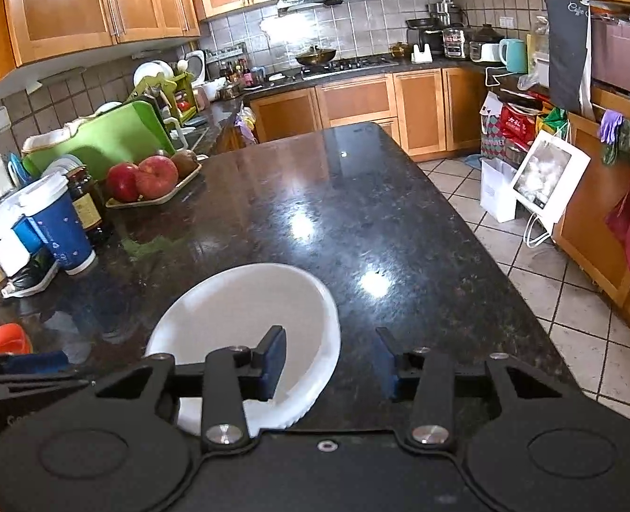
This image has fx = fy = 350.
I want the one farther from the camera, point column 541, row 186 or the dark counter at column 369, row 221.
1) point column 541, row 186 2) the dark counter at column 369, row 221

1

So how far away from us is point column 190, row 341 in this picture?
1) 2.2 in 2) 4.2 in 3) 8.0 in

3

Compute the depth of the white bowl at column 246, row 316 in camera coordinates.
1) 8.6 in 2) 4.0 in

1

